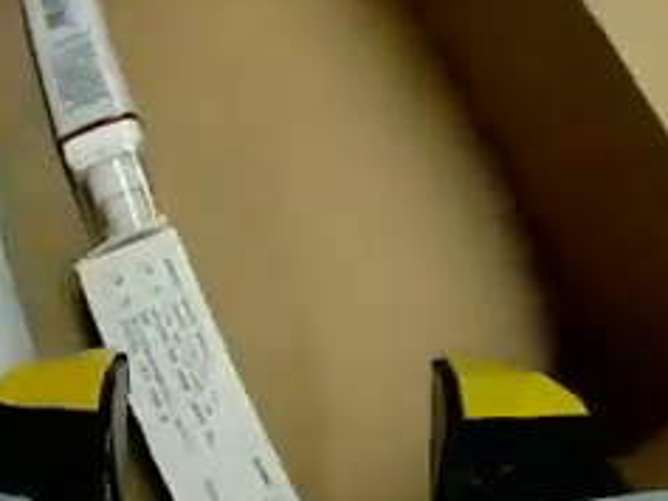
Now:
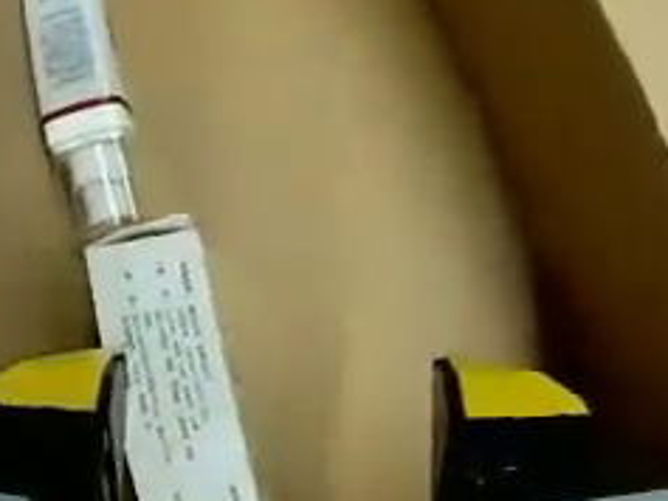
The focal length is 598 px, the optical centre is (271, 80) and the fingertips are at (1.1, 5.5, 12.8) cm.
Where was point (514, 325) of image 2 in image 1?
[519, 298]
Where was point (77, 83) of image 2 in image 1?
[91, 103]
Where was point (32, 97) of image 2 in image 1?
[48, 120]
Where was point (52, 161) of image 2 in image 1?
[73, 179]
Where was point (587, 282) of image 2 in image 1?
[586, 248]
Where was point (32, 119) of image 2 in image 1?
[51, 141]
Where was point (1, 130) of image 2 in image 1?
[24, 145]
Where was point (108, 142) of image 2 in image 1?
[126, 156]
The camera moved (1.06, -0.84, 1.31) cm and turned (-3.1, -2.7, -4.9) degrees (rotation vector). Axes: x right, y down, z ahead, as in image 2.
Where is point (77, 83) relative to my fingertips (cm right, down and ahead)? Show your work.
In image 1: (91, 103)
Lens distortion: small
With the camera's turn undone = (91, 103) rotated by (3.1, 2.7, 4.9) degrees = (121, 57)
Disparity in x = 121 - 77 = 44 px
Pixels from centre = 121 - 271 = -150 px
Depth = (focal length · move right - pixels from centre · move ahead) / disparity = (598 · 1.06 - (-150) · 1.31) / 44 = (633.88 - (-196.5)) / 44 = 830.38 / 44 = 18.9 cm
Right of the camera ≈ -6.4 cm
Down from the camera ≈ 0.1 cm
Offset = (right, down, depth) - fingertips = (-6.4, 0.1, 18.9) - (1.1, 5.5, 12.8) = (-7.5, -5.4, 6.1) cm
Between the fingers? no
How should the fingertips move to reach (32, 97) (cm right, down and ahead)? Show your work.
In image 1: (48, 120)
Lens distortion: large, but it has little effect on this depth
With the camera's turn undone = (48, 120) rotated by (3.1, 2.7, 4.9) degrees = (79, 70)
Disparity in x = 79 - 32 = 47 px
Pixels from centre = 79 - 271 = -192 px
Depth = (focal length · move right - pixels from centre · move ahead) / disparity = (598 · 1.06 - (-192) · 1.31) / 47 = (633.88 - (-251.52)) / 47 = 885.4 / 47 = 18.8 cm
Right of the camera ≈ -8.0 cm
Down from the camera ≈ 0.6 cm
Offset = (right, down, depth) - fingertips = (-8.0, 0.6, 18.8) - (1.1, 5.5, 12.8) = (-9.1, -4.9, 6.0) cm
Between the fingers? no
